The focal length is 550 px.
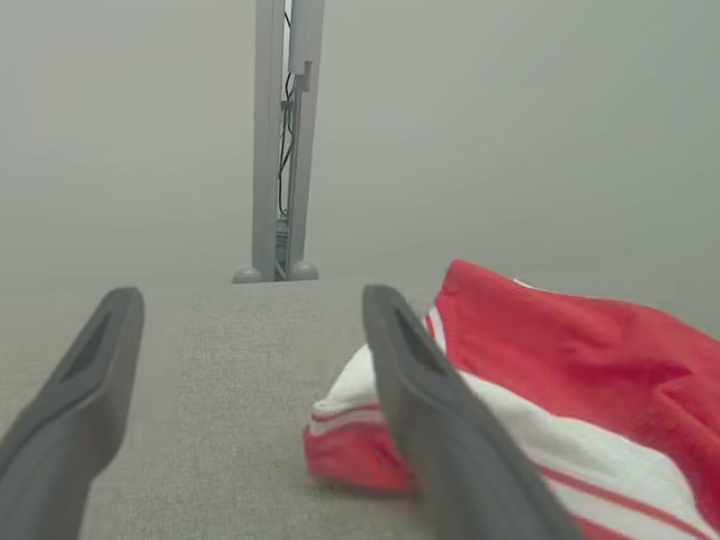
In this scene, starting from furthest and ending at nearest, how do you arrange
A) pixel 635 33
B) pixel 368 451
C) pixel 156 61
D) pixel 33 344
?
pixel 635 33 > pixel 156 61 > pixel 33 344 > pixel 368 451

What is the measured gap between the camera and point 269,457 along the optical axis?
261mm

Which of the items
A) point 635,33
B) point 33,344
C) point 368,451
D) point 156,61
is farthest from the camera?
point 635,33

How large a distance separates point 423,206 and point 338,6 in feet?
0.909

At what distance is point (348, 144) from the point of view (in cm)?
69.8

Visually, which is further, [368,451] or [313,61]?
[313,61]

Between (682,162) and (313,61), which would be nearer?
(313,61)

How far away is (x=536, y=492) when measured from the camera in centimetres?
6.9

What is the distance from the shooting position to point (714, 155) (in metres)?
0.828

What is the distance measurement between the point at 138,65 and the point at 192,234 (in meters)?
0.215

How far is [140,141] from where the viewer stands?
615 mm

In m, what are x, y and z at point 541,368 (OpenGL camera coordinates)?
(0.103, -0.057, -0.342)

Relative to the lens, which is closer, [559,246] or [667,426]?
[667,426]

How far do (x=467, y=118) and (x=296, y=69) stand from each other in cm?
22.4

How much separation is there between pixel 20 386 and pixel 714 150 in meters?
0.886

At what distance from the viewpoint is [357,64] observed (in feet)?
2.139

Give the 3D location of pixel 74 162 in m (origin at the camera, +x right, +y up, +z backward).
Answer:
(-0.335, 0.128, -0.605)

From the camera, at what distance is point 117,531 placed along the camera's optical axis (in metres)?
0.214

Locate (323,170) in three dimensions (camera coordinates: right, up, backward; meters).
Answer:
(-0.048, 0.127, -0.706)

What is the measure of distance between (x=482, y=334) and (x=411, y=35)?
0.421 m

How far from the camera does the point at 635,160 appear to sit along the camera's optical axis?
80.3 centimetres

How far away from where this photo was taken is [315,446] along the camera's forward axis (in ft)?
0.802

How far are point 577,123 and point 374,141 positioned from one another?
0.867 feet
